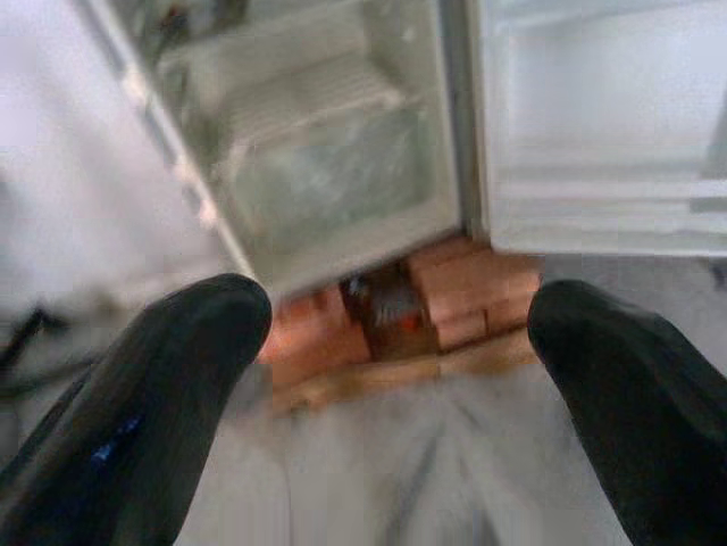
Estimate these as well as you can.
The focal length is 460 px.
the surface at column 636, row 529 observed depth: 7.1 cm
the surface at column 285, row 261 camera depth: 88.9 cm
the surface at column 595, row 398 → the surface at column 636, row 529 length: 2.0 cm
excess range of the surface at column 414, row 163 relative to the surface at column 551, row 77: 27.1 cm
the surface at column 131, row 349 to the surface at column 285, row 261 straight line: 83.2 cm
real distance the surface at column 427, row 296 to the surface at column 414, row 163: 25.4 cm
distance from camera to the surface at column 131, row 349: 6.6 cm
